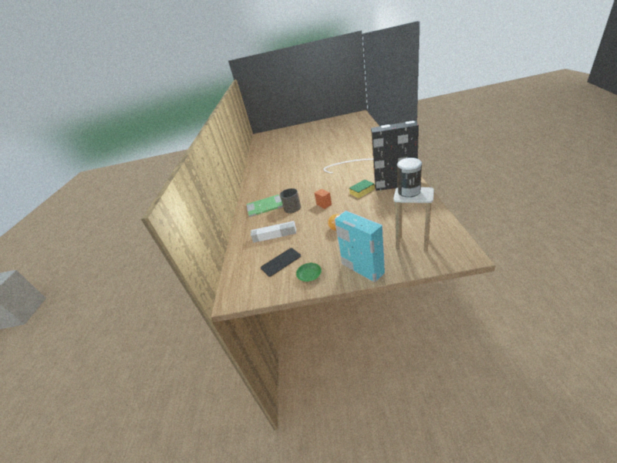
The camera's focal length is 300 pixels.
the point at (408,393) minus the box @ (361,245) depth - 0.64 m
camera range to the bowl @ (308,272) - 1.12 m
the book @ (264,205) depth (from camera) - 1.55 m
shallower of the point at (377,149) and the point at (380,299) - the point at (377,149)
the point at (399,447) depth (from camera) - 1.43 m
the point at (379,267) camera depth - 1.01 m
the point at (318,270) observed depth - 1.11 m
